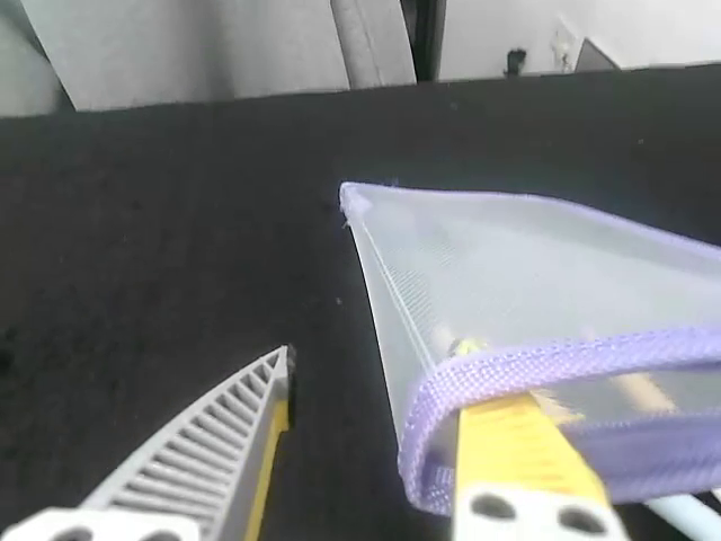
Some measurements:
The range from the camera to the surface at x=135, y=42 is 492 mm.
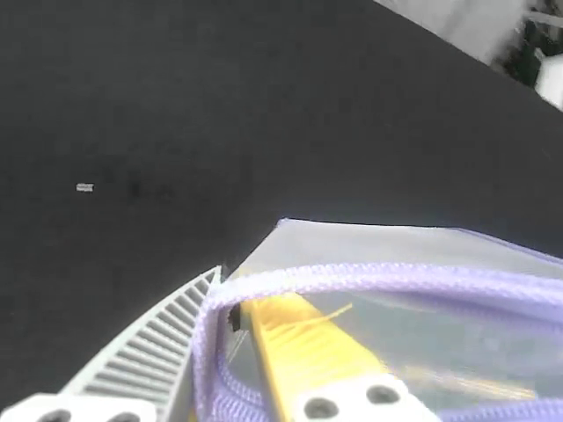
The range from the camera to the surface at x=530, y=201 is 330 mm.
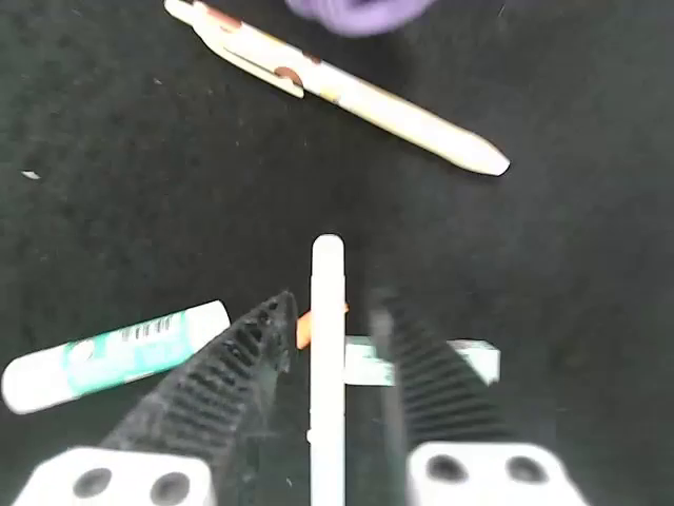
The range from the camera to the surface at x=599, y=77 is 198 mm.
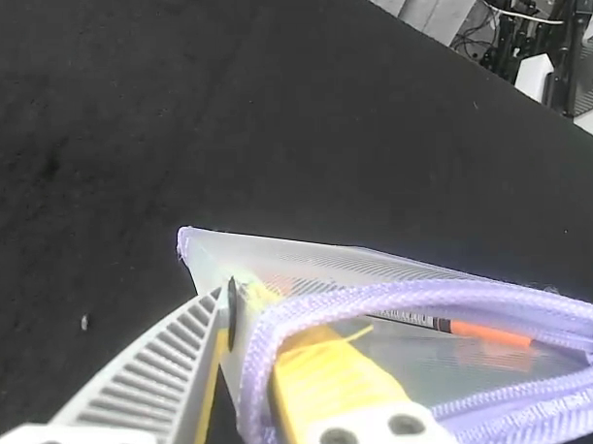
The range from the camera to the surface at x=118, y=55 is 336 mm.
